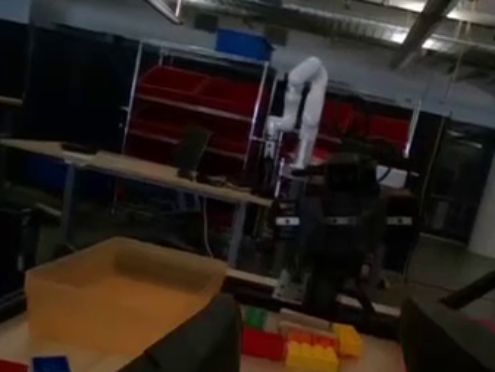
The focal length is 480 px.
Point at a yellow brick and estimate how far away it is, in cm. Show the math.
Pixel: (312, 358)
Edges: (287, 353), (336, 362)
Size in pixels = sqrt((336 - 287)^2 + (362 - 353)^2) = 50 px
Real size: about 6.1 cm
Distance from the camera = focal length * real size / size in pixels = 480 * 6.1 / 50 = 58.6 cm
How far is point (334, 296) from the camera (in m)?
0.77
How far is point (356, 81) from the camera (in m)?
4.73
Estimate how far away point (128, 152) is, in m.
3.96
